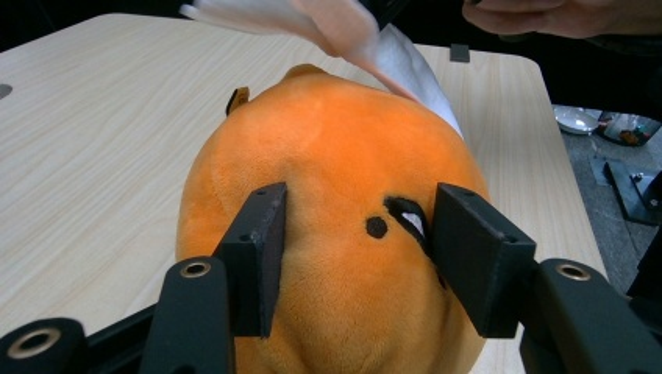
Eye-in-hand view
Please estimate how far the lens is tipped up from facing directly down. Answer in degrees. 47
